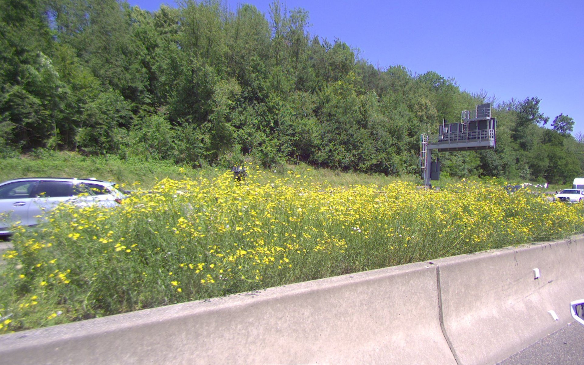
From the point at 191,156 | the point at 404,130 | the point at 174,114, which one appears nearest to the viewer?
the point at 191,156

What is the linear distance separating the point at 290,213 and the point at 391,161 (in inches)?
1730

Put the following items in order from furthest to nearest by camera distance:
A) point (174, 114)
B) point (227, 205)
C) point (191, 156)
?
point (174, 114), point (191, 156), point (227, 205)

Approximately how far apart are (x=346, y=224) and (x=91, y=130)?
101 feet

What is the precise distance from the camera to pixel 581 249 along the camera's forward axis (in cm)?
412

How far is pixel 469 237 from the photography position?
10.3 ft

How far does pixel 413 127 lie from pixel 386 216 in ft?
177

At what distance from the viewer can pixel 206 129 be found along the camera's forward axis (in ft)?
107

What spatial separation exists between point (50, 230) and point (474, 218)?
869 cm

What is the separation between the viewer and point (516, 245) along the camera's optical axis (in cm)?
323

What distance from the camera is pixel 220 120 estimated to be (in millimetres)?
31566

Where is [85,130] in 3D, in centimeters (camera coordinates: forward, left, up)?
(2628, 1829, 457)

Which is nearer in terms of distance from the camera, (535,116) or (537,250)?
(537,250)

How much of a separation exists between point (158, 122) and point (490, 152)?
206 feet

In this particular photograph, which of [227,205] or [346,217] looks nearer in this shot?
[227,205]

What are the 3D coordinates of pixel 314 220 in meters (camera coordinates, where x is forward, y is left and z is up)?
(2.63, -0.18, -0.30)

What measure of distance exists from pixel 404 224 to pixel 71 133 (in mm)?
32001

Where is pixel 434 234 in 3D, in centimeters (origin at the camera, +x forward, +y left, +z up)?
(299, -140, -48)

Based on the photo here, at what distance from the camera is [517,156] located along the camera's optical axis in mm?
72911

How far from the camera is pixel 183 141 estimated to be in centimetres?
2913

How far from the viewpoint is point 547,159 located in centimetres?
7793

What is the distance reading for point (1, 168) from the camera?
1920 centimetres

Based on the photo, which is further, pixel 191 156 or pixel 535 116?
pixel 535 116
